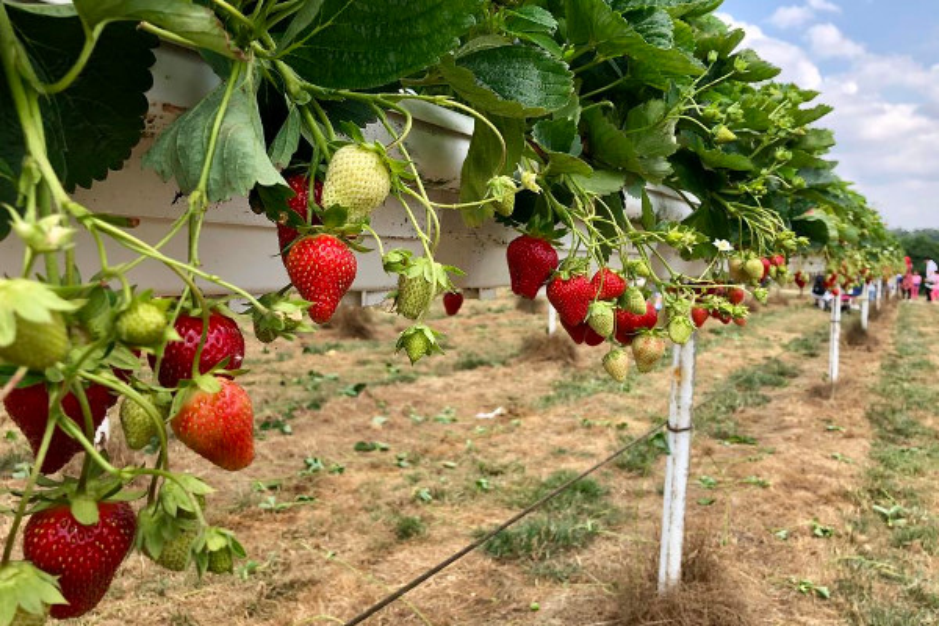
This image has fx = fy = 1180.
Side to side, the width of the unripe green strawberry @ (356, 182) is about 30 millimetres.
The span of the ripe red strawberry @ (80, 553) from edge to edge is 35 millimetres.
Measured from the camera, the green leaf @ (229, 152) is 435 millimetres away.
